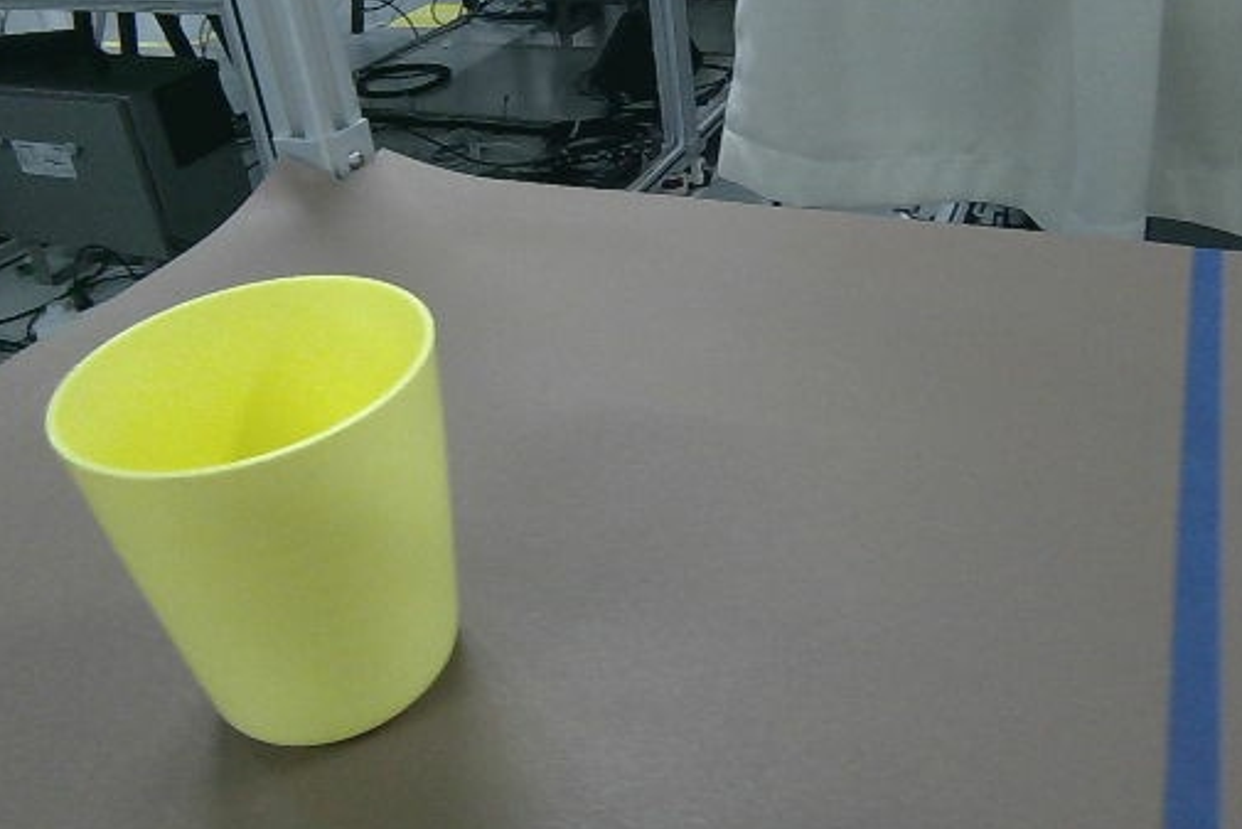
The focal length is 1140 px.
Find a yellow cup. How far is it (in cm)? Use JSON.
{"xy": [308, 520], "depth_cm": 22.9}
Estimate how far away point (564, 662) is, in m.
0.277
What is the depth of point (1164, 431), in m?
0.334
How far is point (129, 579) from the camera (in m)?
0.319
